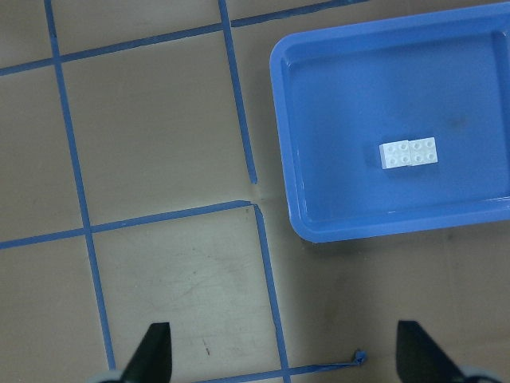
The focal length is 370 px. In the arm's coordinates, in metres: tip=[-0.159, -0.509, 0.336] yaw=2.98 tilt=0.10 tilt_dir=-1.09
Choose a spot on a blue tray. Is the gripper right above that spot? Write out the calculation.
Blue tray: at (360, 87)
Where the gripper would land: (281, 228)
Offset right in the image ≈ 0.107 m
Offset up in the image ≈ 0.189 m
Image right, in the arm's axes = (cos(yaw), sin(yaw)) = (cos(2.98), sin(2.98)) = (-0.987, 0.161)
Image up, in the arm's axes = (-sin(yaw), cos(yaw)) = (-0.161, -0.987)
Move = offset right · image right + offset up · image up = 0.107 · (-0.987, 0.161) + 0.189 · (-0.161, -0.987) = (-0.136, -0.169) m
New position = tip + move = (-0.159, -0.509) + (-0.136, -0.169) = (-0.295, -0.678) m
Length of the move = √((-0.136)² + (-0.169)²) = 0.217 m
Lined up (within 0.02 m)? 0.217 ≥ 0.02, so no
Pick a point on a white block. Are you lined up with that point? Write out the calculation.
White block: at (424, 153)
Where the gripper would land: (281, 228)
Offset right in the image ≈ 0.183 m
Offset up in the image ≈ 0.098 m
Image right, in the arm's axes = (cos(yaw), sin(yaw)) = (cos(2.98), sin(2.98)) = (-0.987, 0.161)
Image up, in the arm's axes = (-sin(yaw), cos(yaw)) = (-0.161, -0.987)
Move = offset right · image right + offset up · image up = 0.183 · (-0.987, 0.161) + 0.098 · (-0.161, -0.987) = (-0.196, -0.067) m
New position = tip + move = (-0.159, -0.509) + (-0.196, -0.067) = (-0.355, -0.576) m
Length of the move = √((-0.196)² + (-0.067)²) = 0.207 m
Lined up (within 0.02 m)? 0.207 ≥ 0.02, so no
